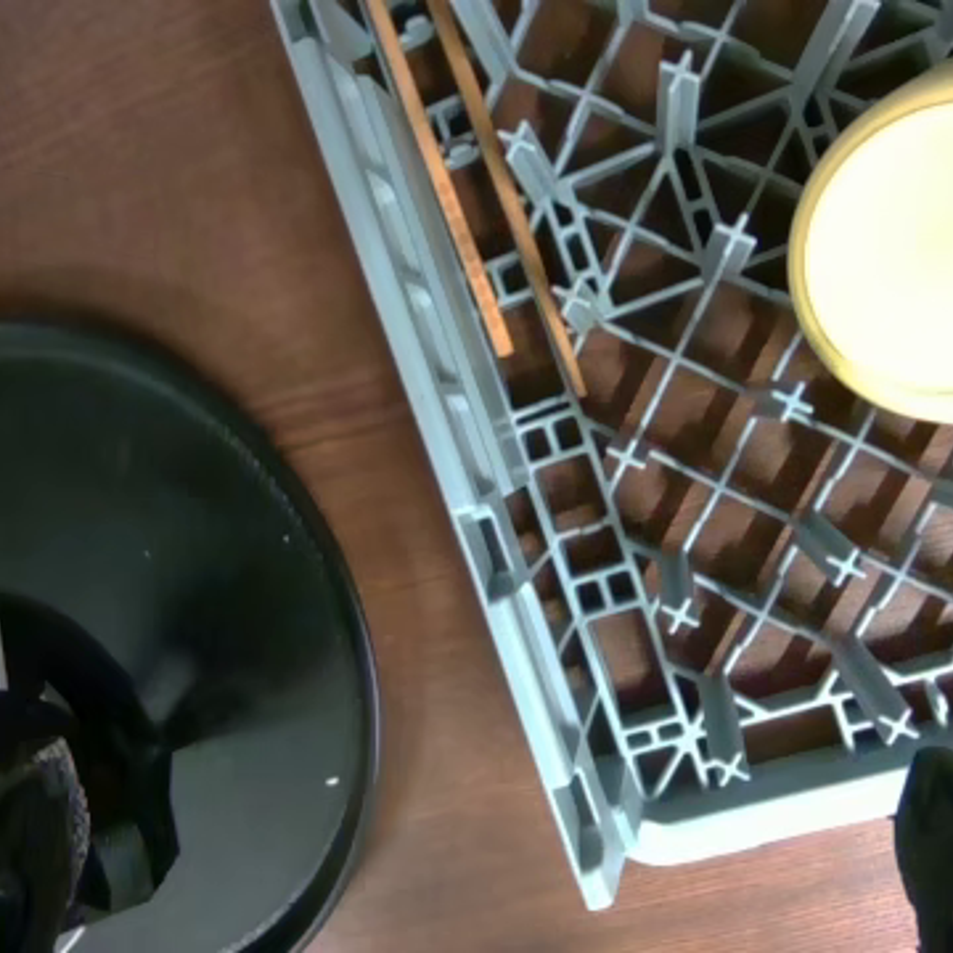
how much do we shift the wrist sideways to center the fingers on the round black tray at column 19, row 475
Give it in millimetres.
Left by 232 millimeters
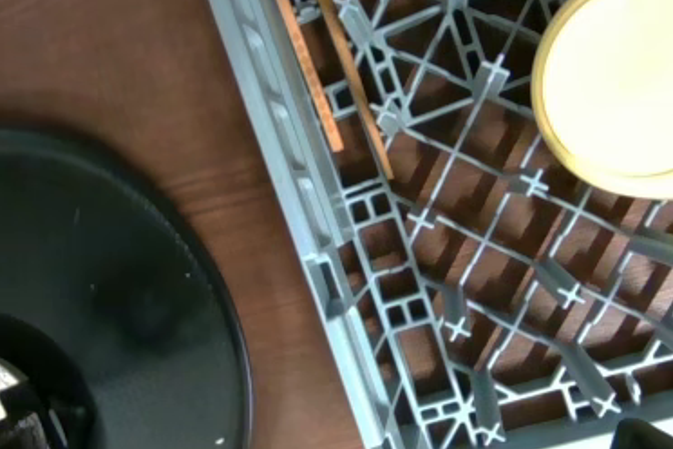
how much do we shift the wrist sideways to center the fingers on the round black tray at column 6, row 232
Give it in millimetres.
Left by 232 millimeters
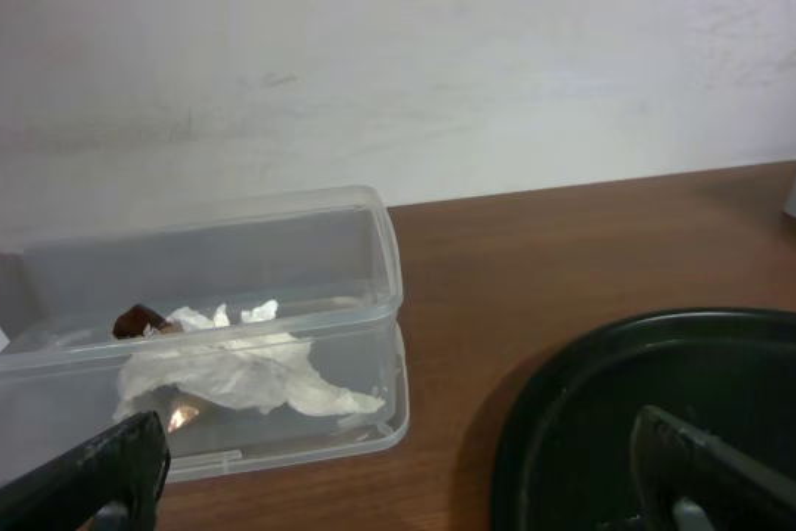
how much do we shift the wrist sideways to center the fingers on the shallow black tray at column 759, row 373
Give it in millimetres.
Right by 249 millimeters
